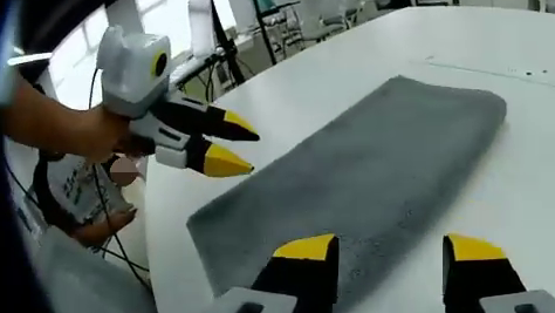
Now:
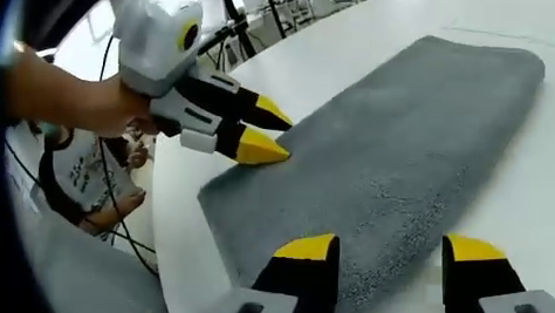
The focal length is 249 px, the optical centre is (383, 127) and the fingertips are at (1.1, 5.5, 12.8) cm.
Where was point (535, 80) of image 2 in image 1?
[496, 121]
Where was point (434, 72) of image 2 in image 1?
[400, 115]
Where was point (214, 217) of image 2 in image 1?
[202, 242]
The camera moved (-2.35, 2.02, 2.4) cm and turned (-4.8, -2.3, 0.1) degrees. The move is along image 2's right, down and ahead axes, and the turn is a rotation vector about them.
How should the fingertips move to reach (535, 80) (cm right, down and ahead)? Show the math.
Same point in image 1: (496, 121)
Lens distortion: too large to triangulate
Depth ≈ 21.2 cm
Right of the camera ≈ 15.2 cm
Down from the camera ≈ -4.7 cm
Offset = (right, down, depth) − fingertips = (15.2, -4.7, 21.2) − (1.1, 5.5, 12.8) = (14.1, -10.2, 8.4) cm
Between the fingers? no
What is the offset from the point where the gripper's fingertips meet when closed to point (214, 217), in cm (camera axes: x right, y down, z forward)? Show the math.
Same point in image 1: (202, 242)
Lens distortion: too large to triangulate
Depth ≈ 16.5 cm
Right of the camera ≈ -14.3 cm
Down from the camera ≈ 7.6 cm
Offset = (right, down, depth) − fingertips = (-14.3, 7.6, 16.5) − (1.1, 5.5, 12.8) = (-15.4, 2.1, 3.7) cm
Between the fingers? no
